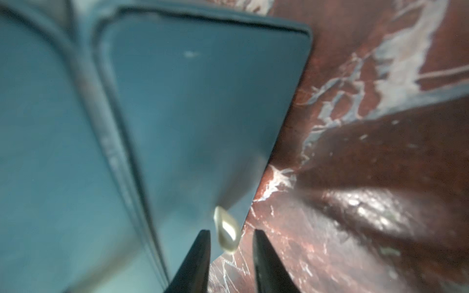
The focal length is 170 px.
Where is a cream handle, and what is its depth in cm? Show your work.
Location: (226, 228)
Endpoints: (216, 231), (239, 226)
Size in the image = √((239 - 216)² + (231 - 226)²) = 24 px
Real size ≈ 1.3 cm
Distance from the camera = focal length · real size / size in the image = 170 · 1.3 / 24 = 9.2 cm
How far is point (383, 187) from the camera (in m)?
0.064
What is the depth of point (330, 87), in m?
0.070
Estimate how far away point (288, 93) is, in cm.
7.8
